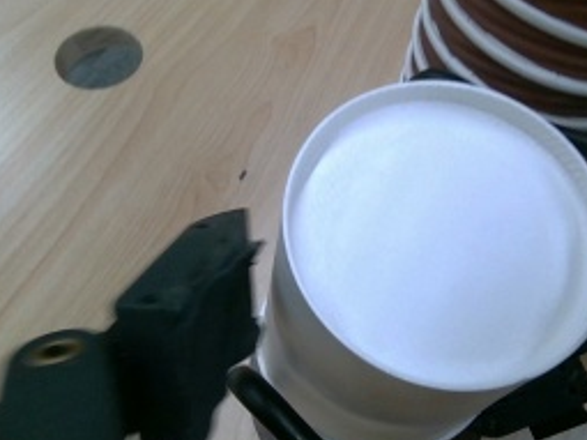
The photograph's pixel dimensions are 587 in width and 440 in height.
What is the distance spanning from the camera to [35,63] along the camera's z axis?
0.32m

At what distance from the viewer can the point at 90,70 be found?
0.32m

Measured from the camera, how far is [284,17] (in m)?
0.33

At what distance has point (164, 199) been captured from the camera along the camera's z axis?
27.5 cm

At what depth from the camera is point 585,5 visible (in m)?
0.11

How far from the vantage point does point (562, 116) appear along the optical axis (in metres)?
0.14

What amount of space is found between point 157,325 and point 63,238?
0.22m

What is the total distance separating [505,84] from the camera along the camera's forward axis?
0.444ft

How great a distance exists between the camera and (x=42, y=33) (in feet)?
1.08

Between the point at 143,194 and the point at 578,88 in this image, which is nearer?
the point at 578,88

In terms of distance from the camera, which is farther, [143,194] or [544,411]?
[143,194]

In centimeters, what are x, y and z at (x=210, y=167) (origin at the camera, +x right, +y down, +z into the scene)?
(-4.3, -2.8, 28.3)

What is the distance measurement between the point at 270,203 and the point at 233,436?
0.12 meters

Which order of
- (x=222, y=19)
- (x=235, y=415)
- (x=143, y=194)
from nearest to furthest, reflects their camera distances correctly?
(x=235, y=415) → (x=143, y=194) → (x=222, y=19)

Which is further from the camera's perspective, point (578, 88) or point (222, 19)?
point (222, 19)

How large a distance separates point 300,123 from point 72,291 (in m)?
0.15

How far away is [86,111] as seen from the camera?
303mm

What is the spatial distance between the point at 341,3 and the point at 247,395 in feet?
1.00

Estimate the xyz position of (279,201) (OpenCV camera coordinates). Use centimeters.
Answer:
(-0.6, -1.0, 27.2)

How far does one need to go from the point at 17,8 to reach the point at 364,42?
0.21 meters

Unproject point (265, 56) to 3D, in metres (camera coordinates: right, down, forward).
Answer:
(-0.016, -0.101, 0.318)

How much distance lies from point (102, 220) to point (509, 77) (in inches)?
8.34

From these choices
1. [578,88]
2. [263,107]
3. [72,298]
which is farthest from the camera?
[263,107]
